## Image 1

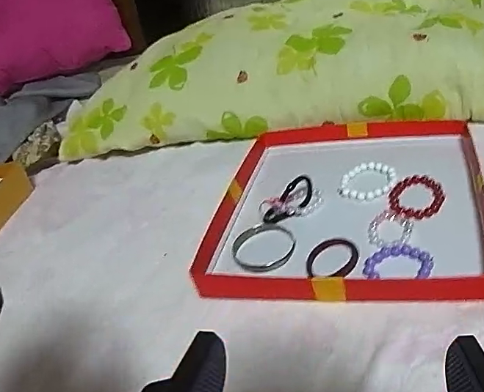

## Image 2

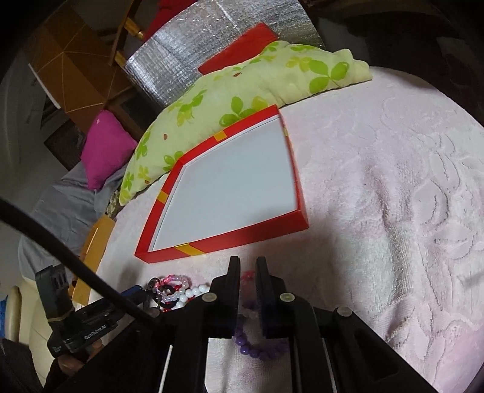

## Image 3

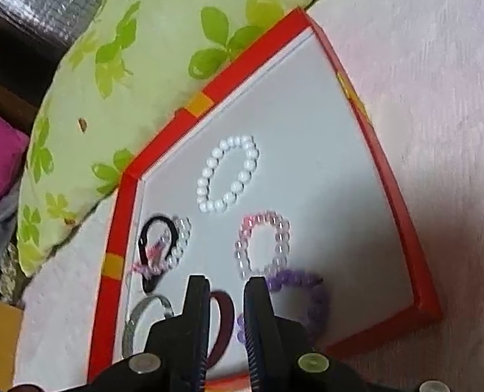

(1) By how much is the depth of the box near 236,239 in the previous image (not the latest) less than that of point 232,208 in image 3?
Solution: 10.4 centimetres
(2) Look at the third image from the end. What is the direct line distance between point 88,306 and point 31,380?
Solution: 10.2 centimetres
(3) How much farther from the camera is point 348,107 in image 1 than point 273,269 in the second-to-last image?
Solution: 42.5 centimetres
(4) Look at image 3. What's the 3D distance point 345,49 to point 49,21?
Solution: 98.1 centimetres
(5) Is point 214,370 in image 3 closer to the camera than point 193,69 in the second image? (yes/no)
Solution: yes
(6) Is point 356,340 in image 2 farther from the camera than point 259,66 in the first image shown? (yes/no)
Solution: no
